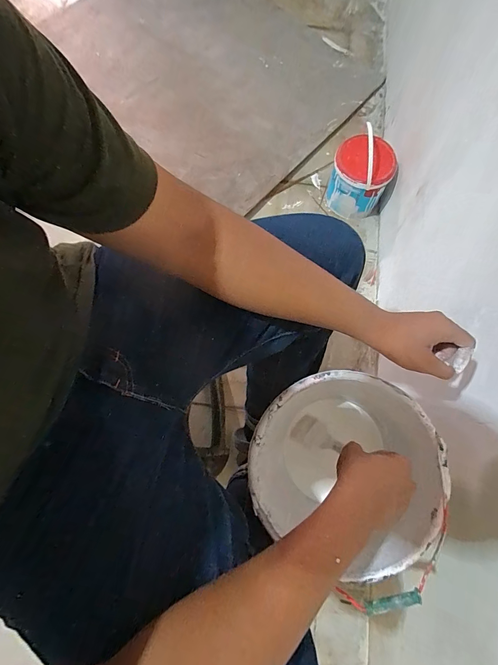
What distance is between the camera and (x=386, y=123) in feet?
3.775

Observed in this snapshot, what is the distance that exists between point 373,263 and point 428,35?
84.7 centimetres

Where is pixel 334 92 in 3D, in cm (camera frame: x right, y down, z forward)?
(32.4, -89.0, 120.1)

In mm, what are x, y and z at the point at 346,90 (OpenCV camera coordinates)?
(366, -902, 1200)

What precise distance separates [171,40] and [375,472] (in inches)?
68.81

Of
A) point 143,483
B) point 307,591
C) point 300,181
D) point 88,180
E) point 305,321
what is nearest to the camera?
point 88,180

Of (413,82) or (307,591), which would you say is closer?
(307,591)

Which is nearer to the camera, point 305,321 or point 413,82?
point 305,321

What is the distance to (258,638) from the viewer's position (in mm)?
277

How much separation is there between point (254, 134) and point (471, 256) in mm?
876

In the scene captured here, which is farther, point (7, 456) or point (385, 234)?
point (385, 234)

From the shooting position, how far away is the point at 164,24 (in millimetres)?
1392

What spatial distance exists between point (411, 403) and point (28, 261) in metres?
0.507

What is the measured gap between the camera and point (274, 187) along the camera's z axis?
1.104m

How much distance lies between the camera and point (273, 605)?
11.32 inches

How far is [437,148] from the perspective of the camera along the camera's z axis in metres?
1.011

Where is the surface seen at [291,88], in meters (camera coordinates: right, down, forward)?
(0.167, -0.925, 1.233)

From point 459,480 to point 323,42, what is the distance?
1576 mm

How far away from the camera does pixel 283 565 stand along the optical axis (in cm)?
30.6

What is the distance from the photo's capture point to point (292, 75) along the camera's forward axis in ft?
4.029

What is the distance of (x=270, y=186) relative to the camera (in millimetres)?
1109

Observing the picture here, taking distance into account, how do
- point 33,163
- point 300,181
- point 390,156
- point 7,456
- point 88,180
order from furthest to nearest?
point 300,181 > point 390,156 > point 7,456 > point 88,180 > point 33,163

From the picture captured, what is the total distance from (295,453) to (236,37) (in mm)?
1580
